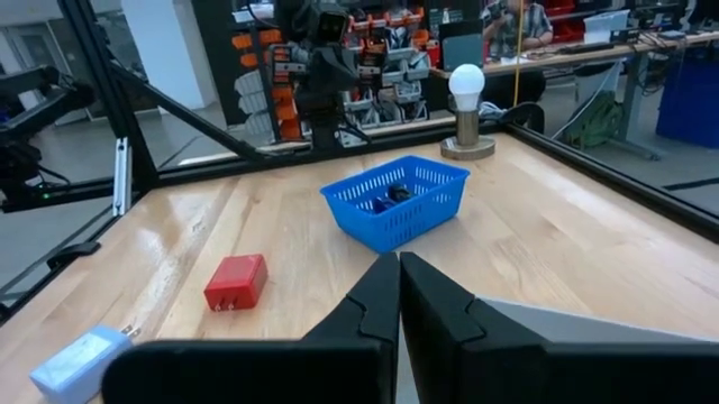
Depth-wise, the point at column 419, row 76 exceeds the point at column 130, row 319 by 171.0 centimeters.
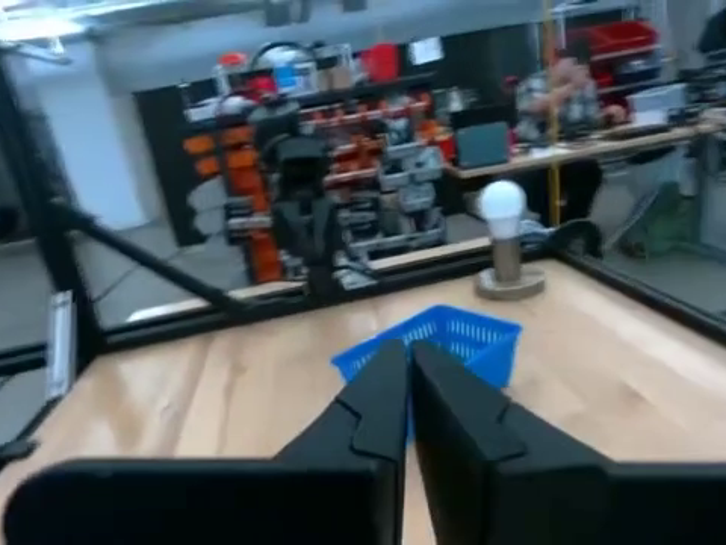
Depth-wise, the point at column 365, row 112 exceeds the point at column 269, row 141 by 155.9 centimeters.
